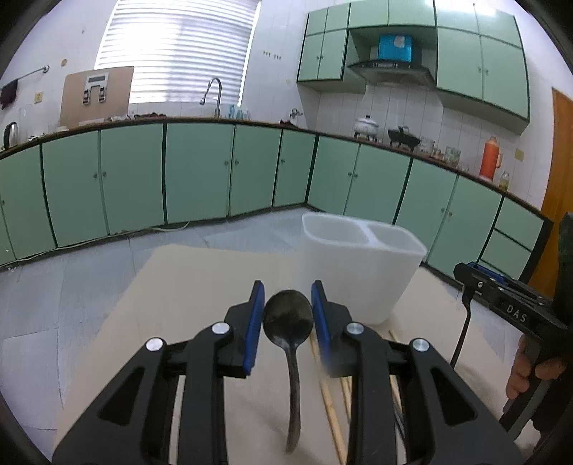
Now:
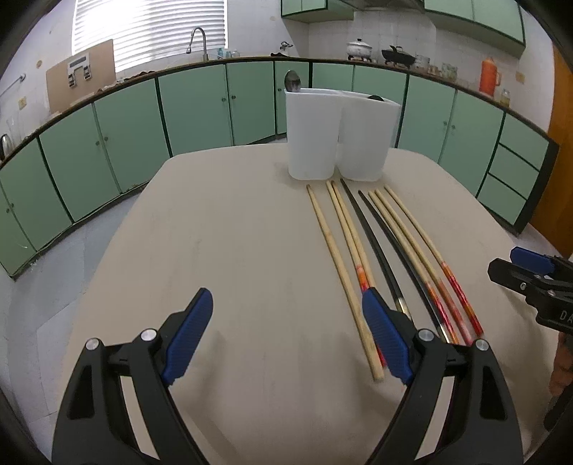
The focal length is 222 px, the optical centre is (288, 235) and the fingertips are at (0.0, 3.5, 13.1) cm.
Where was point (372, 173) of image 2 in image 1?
[380, 316]
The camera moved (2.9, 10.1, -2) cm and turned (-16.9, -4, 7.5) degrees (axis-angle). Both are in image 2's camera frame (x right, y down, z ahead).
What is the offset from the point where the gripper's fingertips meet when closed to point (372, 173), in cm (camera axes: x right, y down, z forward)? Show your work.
Match in image 1: (380, 316)
Lens distortion: too large to triangulate
Depth by eye ≈ 29.4 cm
Right of the camera ≈ 12.2 cm
Down from the camera ≈ -8.9 cm
From the fingertips = (right, down, depth) − fingertips = (12.2, -8.9, 29.4) − (0.0, 3.5, 13.1) = (12.2, -12.4, 16.3) cm
Would the fingertips close on that exact spot? no
